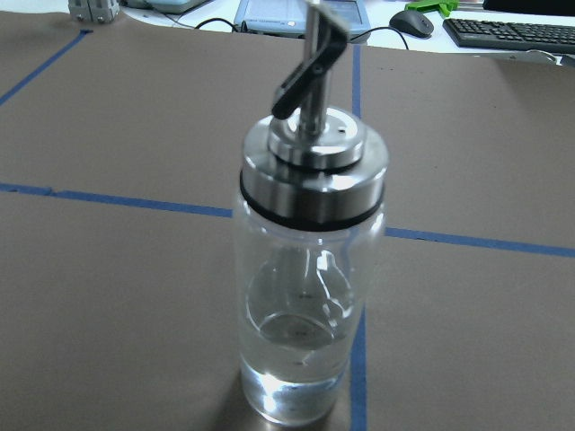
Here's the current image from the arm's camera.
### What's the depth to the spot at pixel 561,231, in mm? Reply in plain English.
The distance between the lens and the spot at pixel 561,231 is 364mm.

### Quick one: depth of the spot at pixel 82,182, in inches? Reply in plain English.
Looking through the camera, the spot at pixel 82,182 is about 14.7in away.

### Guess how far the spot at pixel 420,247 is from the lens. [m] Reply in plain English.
The camera is separated from the spot at pixel 420,247 by 0.339m.

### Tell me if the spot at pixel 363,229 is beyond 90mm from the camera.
yes

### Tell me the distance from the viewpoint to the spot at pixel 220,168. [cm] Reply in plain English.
Relative to the camera, the spot at pixel 220,168 sits at a depth of 40.0cm.

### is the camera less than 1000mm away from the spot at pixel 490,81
yes

